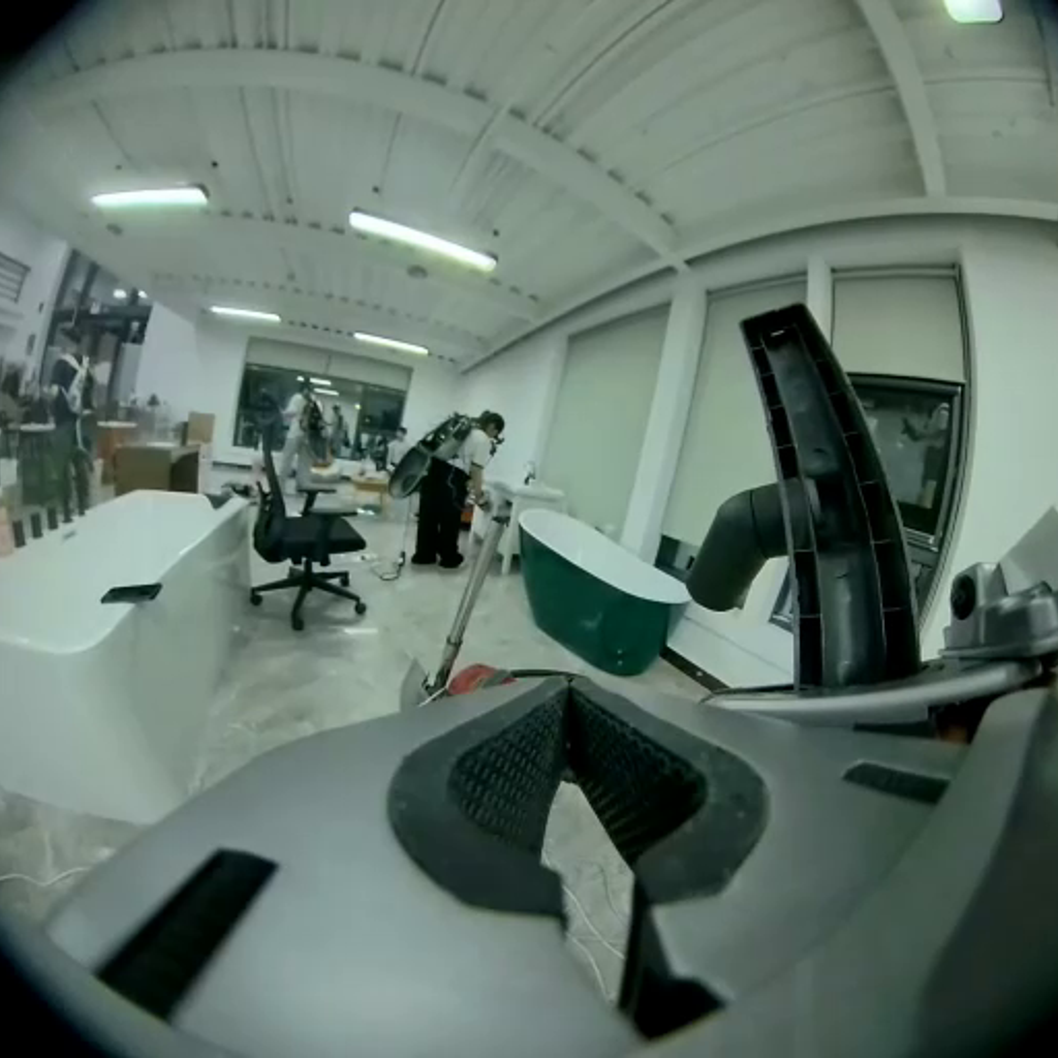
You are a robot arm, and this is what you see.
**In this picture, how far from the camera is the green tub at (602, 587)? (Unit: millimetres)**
around 1525 millimetres

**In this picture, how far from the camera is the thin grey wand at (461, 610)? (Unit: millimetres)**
around 654 millimetres

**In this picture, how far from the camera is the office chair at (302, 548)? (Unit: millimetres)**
around 1263 millimetres

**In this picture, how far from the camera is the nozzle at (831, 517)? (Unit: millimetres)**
around 118 millimetres

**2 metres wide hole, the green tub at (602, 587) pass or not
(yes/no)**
yes

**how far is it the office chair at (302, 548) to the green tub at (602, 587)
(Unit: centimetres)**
around 150.4 centimetres

